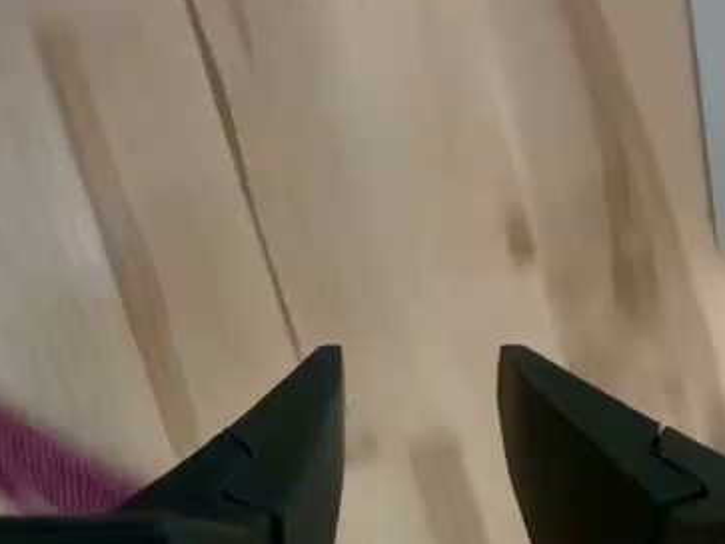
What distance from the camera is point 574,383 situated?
0.289 ft

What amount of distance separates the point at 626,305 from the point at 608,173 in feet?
0.154

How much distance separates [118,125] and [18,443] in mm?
94

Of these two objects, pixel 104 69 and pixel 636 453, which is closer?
pixel 636 453

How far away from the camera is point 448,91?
210 millimetres

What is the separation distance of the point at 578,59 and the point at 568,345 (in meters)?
0.098

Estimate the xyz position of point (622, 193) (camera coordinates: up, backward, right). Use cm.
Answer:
(2.8, -22.6, 9.1)

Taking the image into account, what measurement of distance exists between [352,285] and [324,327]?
1.6 centimetres

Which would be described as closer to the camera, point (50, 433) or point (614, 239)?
point (50, 433)

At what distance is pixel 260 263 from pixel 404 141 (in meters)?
0.060

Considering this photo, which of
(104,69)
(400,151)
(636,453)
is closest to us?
(636,453)

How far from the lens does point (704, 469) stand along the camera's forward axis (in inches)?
2.55

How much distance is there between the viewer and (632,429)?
0.074 meters

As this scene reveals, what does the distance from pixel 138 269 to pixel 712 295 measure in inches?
7.86

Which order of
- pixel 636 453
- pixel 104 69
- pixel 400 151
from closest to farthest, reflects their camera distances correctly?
pixel 636 453, pixel 104 69, pixel 400 151

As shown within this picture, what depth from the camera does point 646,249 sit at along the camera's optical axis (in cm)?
22.9

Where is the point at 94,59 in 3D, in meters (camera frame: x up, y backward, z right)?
(0.061, -0.187, -0.077)

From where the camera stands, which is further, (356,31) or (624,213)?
(624,213)

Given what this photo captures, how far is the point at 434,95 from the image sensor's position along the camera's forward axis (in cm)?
20.9

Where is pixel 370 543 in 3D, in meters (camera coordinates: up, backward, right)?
(-0.089, -0.213, 0.003)

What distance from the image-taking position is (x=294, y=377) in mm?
91

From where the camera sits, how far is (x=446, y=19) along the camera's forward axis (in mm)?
209

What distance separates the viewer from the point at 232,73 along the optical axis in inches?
7.70
